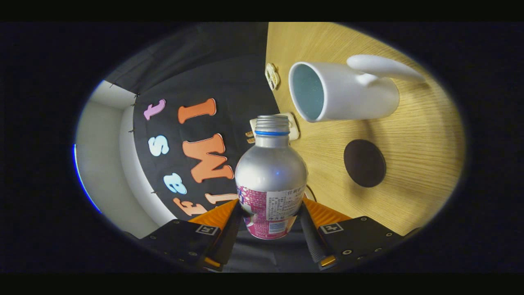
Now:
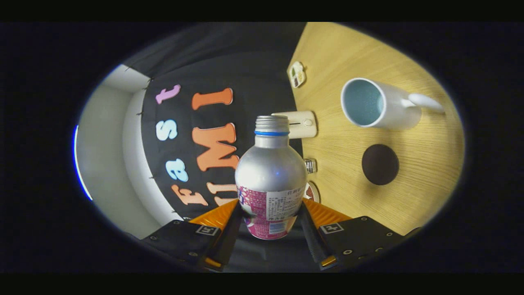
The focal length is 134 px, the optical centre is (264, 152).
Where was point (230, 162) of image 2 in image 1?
[224, 172]
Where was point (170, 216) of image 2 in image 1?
hidden
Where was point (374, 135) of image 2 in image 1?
[351, 129]
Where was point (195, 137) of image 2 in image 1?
[186, 151]
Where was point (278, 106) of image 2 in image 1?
[262, 111]
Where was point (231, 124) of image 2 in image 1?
[219, 135]
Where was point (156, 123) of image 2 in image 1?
[148, 139]
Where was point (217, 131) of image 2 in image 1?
[206, 143]
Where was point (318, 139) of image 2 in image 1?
[302, 140]
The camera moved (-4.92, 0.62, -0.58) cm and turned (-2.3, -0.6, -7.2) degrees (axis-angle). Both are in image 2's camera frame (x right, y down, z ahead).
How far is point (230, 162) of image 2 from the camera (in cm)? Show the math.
In image 1: (224, 172)
Lens distortion: small
Without the rotation = (224, 172) rotated by (2.3, 0.6, 7.2) degrees = (224, 161)
Disparity in x = 224 - 230 = -6 px, too small to triangulate
Estimated depth ≈ 82.1 cm
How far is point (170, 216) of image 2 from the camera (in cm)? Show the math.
In image 1: hidden, so can't triangulate
Estimated depth ≈ 101.7 cm
